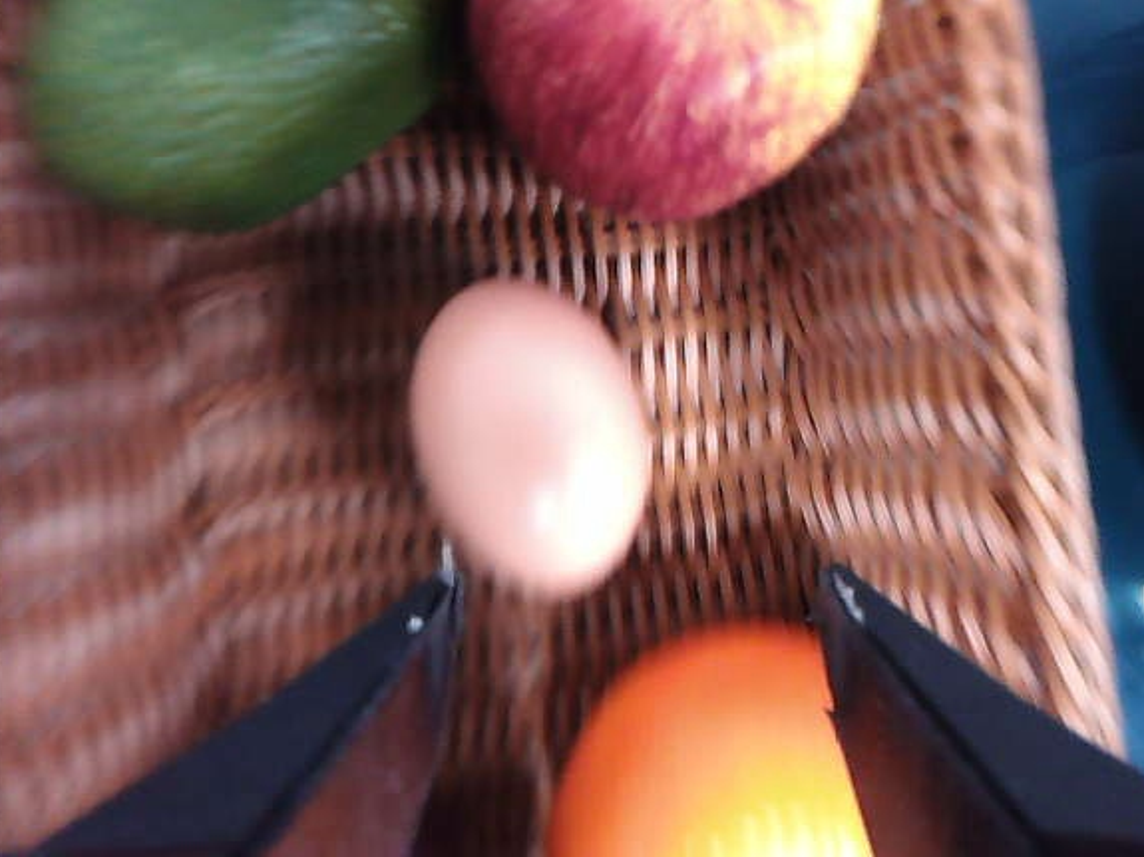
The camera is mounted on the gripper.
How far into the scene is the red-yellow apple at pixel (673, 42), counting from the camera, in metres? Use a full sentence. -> Relative to the camera, the red-yellow apple at pixel (673, 42) sits at a depth of 0.131 m.
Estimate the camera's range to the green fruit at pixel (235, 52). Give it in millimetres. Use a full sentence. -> The distance from the camera to the green fruit at pixel (235, 52) is 138 mm.
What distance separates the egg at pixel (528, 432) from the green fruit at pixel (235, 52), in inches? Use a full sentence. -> The distance from the egg at pixel (528, 432) to the green fruit at pixel (235, 52) is 3.0 in.
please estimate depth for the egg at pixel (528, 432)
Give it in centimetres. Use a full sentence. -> From the viewpoint of this photo, the egg at pixel (528, 432) is 15.8 cm away.
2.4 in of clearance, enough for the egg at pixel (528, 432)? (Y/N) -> Y
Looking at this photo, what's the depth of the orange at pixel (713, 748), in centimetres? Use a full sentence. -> The orange at pixel (713, 748) appears at a camera distance of 15.0 cm.
